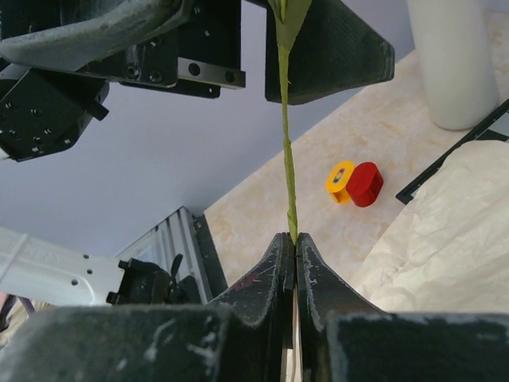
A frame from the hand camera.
Prompt: If the arm swaps the places of the white vase and the red block seen at x=363, y=186, which way does the red block seen at x=363, y=186 travel in the image, left or right? Format: JSON
Response: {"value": "right"}

Prompt: Camera's view: is leftward or rightward the way to push the red block seen at x=363, y=186 so it ends up touching the white vase? Format: JSON
Response: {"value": "rightward"}

